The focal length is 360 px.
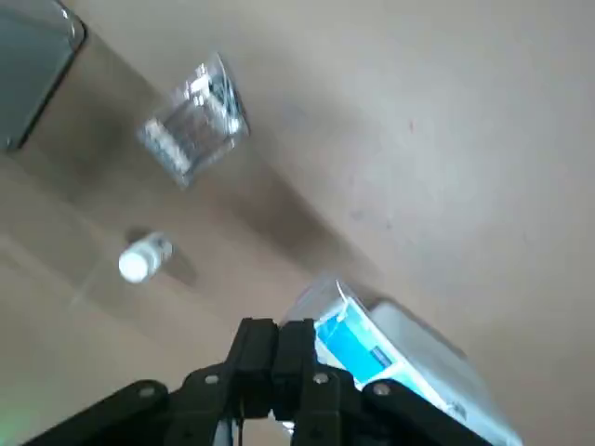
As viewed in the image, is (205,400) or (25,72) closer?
(205,400)

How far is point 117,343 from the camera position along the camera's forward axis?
437mm

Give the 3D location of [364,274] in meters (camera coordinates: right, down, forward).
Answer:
(0.070, 0.052, 0.390)

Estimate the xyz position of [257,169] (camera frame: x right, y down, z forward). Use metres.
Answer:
(-0.043, -0.058, 0.365)

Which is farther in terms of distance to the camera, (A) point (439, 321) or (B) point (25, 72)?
(A) point (439, 321)

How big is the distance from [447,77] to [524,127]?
0.290 feet

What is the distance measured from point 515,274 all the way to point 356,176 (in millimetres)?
200

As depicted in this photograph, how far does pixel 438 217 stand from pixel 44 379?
52.3 centimetres

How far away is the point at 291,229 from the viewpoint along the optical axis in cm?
38.1

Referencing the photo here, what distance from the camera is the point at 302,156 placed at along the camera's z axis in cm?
35.8

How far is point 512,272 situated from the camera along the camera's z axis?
378 millimetres

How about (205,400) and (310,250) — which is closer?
(205,400)

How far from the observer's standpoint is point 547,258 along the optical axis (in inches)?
14.59

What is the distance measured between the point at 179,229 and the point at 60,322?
0.202 m

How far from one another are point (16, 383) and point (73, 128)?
13.69 inches

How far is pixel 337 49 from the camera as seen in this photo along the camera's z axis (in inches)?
12.93

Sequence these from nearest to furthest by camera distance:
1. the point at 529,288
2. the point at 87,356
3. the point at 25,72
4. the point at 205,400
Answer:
the point at 205,400, the point at 25,72, the point at 529,288, the point at 87,356

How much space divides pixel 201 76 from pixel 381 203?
21.6cm

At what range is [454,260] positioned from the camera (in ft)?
1.241

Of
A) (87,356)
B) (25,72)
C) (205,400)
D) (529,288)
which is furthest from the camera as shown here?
(87,356)

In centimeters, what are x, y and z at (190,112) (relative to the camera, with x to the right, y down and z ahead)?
(-10.9, -11.3, 35.4)

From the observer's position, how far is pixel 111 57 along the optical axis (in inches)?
13.53

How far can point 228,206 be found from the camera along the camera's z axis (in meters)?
0.378
